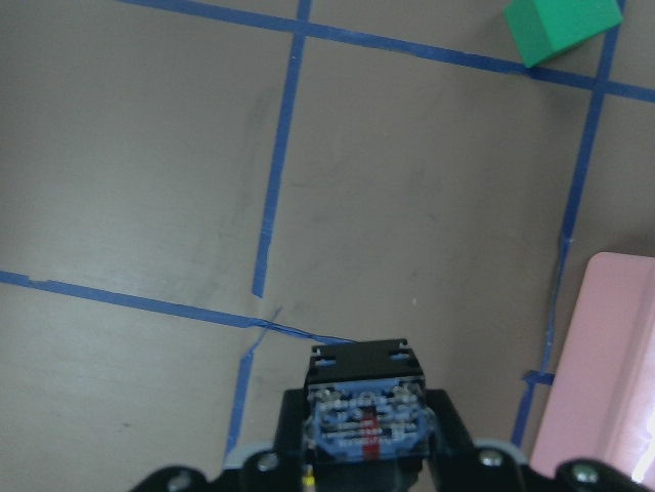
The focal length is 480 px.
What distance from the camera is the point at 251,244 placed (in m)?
0.385

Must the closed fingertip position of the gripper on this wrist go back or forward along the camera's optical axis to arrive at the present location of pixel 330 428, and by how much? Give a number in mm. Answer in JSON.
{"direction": "back", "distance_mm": 28}

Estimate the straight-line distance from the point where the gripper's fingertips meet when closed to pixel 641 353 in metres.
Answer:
0.220

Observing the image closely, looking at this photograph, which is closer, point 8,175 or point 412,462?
point 412,462

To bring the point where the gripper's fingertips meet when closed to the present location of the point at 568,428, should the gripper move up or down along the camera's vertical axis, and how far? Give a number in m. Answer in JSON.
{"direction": "down", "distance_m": 0.077}

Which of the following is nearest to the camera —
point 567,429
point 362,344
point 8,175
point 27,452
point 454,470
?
point 454,470

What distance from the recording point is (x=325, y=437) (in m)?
0.132

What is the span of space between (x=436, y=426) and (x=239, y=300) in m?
0.277

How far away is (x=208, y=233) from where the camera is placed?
15.14 inches

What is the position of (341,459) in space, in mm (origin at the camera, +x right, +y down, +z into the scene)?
(3, 59, 133)

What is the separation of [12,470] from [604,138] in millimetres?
569

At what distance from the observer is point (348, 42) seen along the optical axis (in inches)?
14.30

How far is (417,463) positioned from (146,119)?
0.334 meters

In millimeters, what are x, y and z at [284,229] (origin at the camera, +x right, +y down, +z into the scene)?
(-36, -15, 383)

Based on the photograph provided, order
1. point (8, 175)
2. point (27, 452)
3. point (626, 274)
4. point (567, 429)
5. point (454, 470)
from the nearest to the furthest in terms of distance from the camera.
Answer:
point (454, 470)
point (626, 274)
point (567, 429)
point (8, 175)
point (27, 452)

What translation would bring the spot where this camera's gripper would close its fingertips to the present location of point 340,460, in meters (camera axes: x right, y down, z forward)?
(-0.009, 0.002, -0.028)

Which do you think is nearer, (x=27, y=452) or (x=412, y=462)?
(x=412, y=462)

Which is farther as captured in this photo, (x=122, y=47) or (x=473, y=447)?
(x=122, y=47)

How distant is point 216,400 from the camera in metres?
0.403

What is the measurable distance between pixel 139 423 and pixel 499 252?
0.335m

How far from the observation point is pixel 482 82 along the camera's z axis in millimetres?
365

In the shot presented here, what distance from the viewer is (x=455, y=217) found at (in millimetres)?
379

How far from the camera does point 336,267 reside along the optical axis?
386 mm

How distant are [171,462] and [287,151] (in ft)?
0.933

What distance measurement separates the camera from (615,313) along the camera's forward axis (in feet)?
1.070

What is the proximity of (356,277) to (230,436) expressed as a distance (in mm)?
175

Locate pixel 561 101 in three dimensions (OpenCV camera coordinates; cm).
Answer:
(17.9, -11.2, 36.6)
